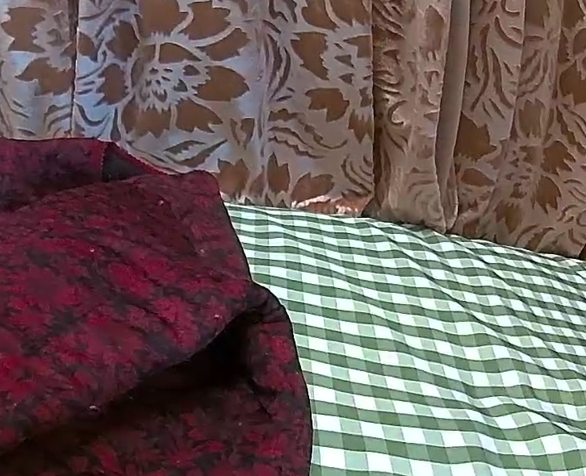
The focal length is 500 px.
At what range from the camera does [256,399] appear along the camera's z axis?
268 mm

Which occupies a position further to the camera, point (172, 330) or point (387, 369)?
point (387, 369)

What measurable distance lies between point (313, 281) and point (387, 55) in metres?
0.277

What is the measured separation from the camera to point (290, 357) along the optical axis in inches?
10.28

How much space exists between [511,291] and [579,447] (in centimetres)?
22.3

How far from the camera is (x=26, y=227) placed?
0.249m

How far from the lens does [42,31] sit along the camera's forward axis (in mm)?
455

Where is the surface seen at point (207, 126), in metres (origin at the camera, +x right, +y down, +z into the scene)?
(-0.093, -0.132, 0.573)

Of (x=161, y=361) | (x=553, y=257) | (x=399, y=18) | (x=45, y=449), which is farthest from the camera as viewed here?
(x=553, y=257)

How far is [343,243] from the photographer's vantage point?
525 mm

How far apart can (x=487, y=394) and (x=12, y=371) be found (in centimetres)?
33.2

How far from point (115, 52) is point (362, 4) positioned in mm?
271

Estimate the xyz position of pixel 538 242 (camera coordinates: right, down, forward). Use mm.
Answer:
(363, -15, 671)

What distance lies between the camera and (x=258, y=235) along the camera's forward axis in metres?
0.499

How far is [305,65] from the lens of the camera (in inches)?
21.45

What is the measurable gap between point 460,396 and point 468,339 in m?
0.077

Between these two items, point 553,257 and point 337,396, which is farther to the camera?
point 553,257

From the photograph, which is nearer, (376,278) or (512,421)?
(512,421)

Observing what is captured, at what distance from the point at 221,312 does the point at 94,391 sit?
7.9 centimetres

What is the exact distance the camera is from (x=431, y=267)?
0.510 m

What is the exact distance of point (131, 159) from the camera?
0.464m

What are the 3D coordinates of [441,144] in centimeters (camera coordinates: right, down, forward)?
(17.2, -11.0, 54.6)

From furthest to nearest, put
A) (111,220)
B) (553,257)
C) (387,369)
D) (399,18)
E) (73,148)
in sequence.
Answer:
(553,257)
(399,18)
(73,148)
(387,369)
(111,220)
